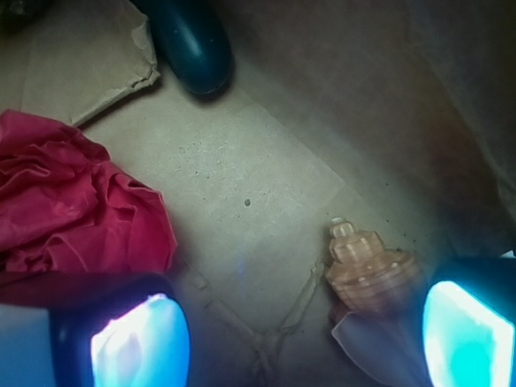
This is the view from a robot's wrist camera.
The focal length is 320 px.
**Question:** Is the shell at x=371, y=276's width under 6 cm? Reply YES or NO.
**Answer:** YES

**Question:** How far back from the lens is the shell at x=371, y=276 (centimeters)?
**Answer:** 9.5

